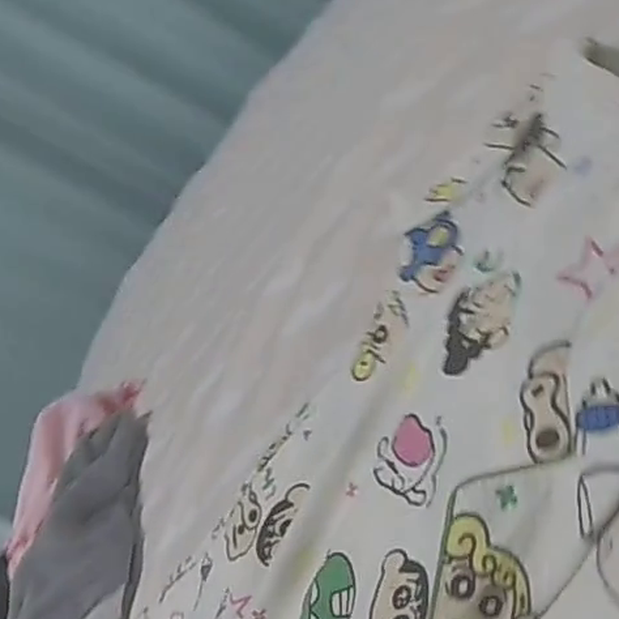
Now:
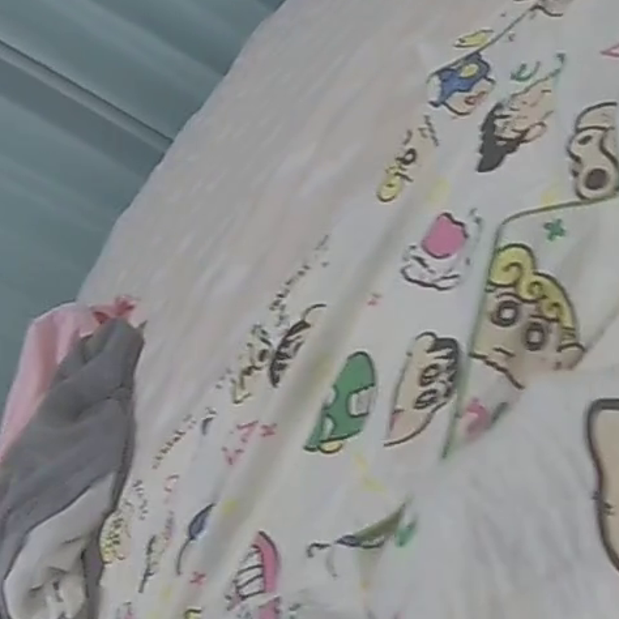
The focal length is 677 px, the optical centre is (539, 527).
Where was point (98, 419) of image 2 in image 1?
[106, 528]
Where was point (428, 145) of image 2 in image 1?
[399, 324]
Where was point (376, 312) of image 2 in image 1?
[353, 508]
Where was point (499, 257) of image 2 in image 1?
[455, 522]
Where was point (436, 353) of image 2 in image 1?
[407, 575]
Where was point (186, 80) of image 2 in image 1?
[188, 129]
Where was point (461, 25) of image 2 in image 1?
[436, 164]
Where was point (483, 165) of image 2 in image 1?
[449, 365]
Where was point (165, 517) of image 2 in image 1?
out of view
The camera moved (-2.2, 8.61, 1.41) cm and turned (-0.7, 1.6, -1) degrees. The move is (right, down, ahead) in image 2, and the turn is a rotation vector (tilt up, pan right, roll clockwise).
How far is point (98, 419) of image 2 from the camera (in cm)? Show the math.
In image 1: (106, 528)
Lens distortion: too large to triangulate
Estimated depth: about 55.8 cm
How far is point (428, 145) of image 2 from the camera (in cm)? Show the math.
In image 1: (399, 324)
Lens distortion: too large to triangulate
Estimated depth: about 31.4 cm
